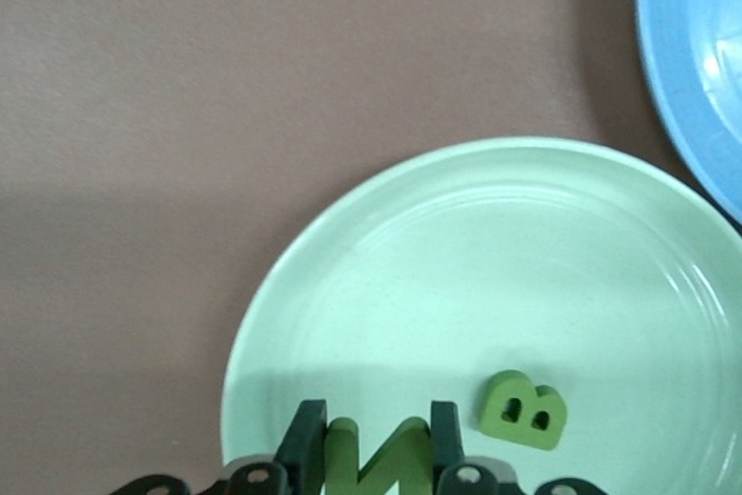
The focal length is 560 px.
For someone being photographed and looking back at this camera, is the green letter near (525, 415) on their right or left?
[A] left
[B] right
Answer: A
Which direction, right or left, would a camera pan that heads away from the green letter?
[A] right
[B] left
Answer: B
